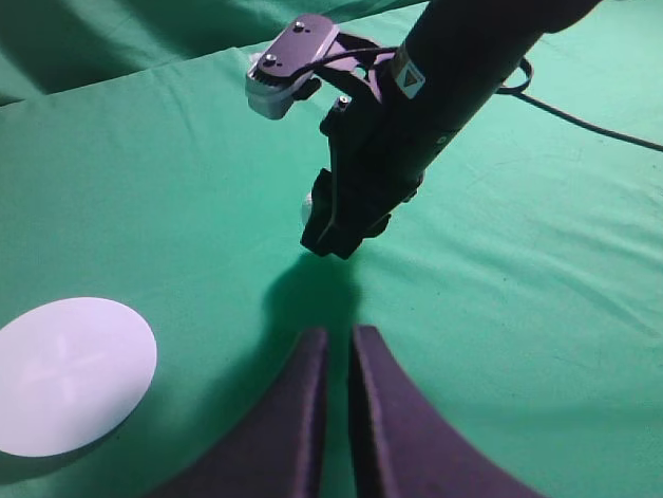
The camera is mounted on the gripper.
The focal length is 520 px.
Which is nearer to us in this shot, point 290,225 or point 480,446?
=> point 480,446
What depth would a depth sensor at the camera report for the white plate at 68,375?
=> about 350 mm
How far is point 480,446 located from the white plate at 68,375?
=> about 267 mm
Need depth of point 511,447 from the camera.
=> about 313 mm
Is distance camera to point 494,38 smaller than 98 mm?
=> no
